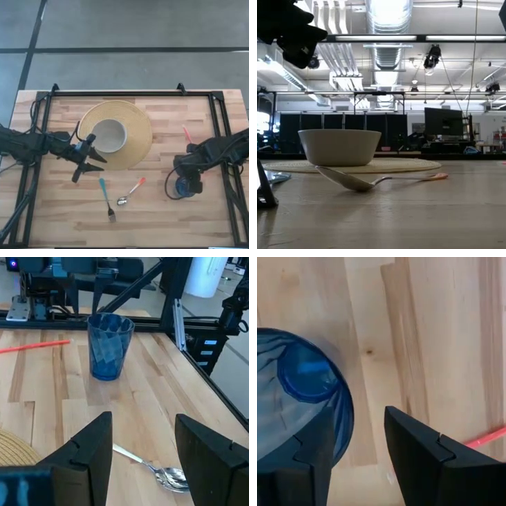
What depth does the camera see the spot at x=466, y=479 at? (in inches)
About 2.1 in.
Quick one: depth of the spot at x=398, y=285? (in inches)
About 8.0 in.
How far away does the spot at x=491, y=359 sit from the point where this was shot? (in inches)
About 9.0 in.
Say the depth of the spot at x=434, y=478. (in inches)
About 2.6 in.
I'd like the distance from the camera to the spot at x=323, y=269. (in inches)
About 7.6 in.
Quick one: depth of the spot at x=395, y=319? (in inches)
About 8.3 in.
From where this photo was taken, how far away is the spot at x=410, y=369? (in inches)
About 8.8 in.
Checking: how far is the spot at x=410, y=369 from the spot at x=466, y=479? (in inches)
About 6.8 in.
